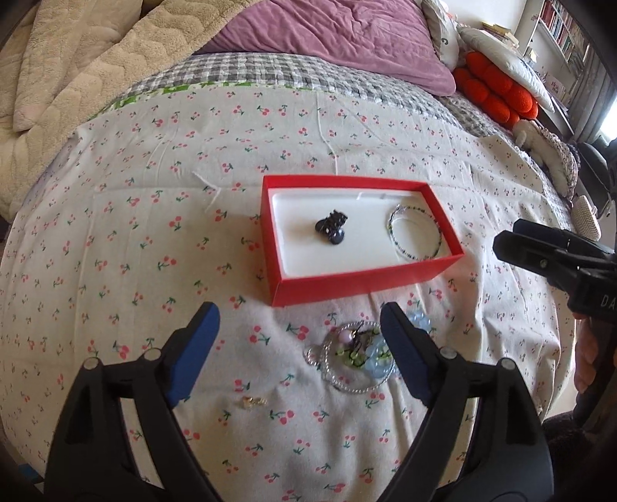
Looking through the camera, the surface at (370, 364) is about 18 centimetres away.
Looking through the camera, the surface at (114, 287) is about 17 centimetres away.
Straight-line distance, the surface at (179, 143) to the surface at (258, 88): 15 centimetres.
Between the surface at (179, 143) and the surface at (339, 418), the object deeper in the scene is the surface at (179, 143).
Of the surface at (224, 351) and the surface at (229, 243), nearest the camera position is the surface at (224, 351).
